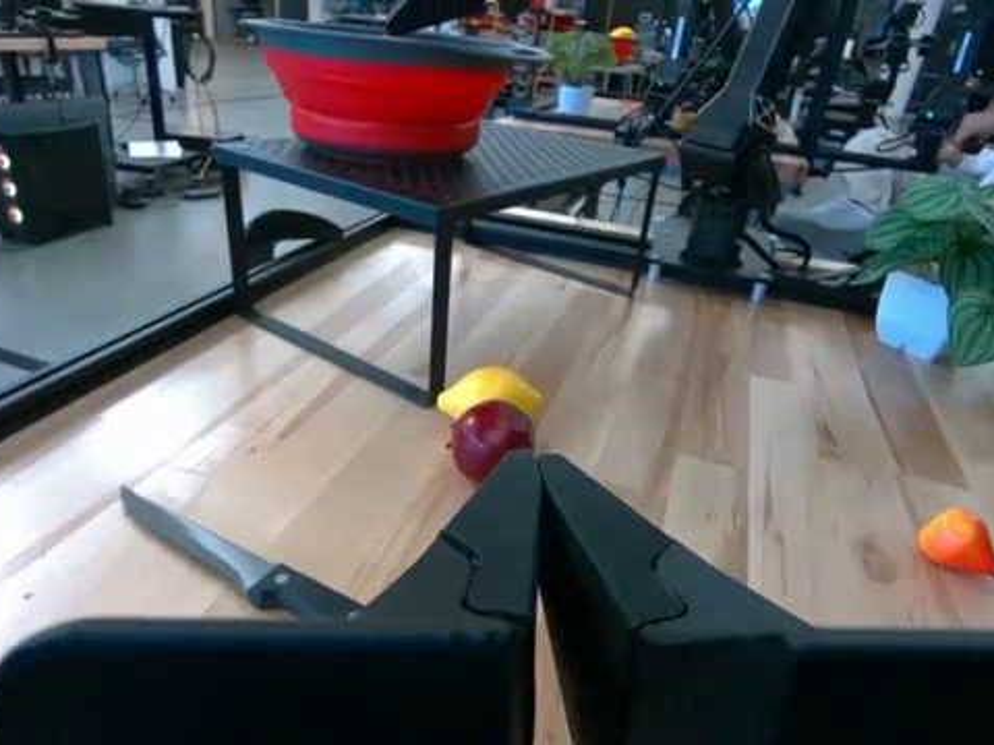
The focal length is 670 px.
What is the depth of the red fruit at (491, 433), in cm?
38.4
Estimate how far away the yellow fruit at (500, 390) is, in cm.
43.0
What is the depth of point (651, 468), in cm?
41.4
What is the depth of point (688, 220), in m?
0.835
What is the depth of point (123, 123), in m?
4.090
